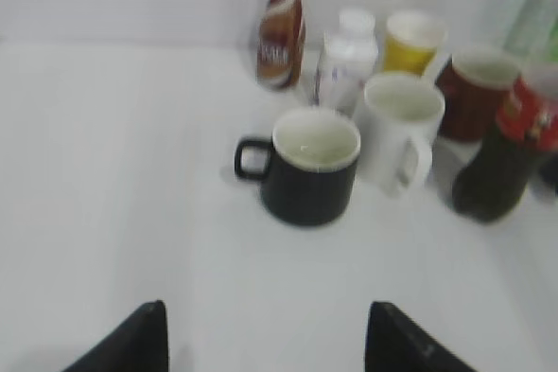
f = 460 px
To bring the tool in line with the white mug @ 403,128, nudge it right.
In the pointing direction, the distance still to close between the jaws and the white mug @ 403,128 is 13.1 inches.
